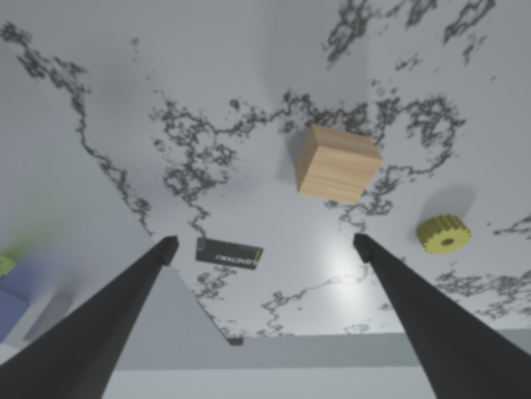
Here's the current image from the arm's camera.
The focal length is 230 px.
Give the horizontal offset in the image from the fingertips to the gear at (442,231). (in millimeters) Right 186mm
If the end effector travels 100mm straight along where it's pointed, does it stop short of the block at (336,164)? No
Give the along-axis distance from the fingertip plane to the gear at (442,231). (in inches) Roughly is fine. 4in
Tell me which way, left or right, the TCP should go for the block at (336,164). Right
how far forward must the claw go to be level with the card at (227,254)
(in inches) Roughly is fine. 6in
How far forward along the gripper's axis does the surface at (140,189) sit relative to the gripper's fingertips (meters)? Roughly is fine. 0.12m
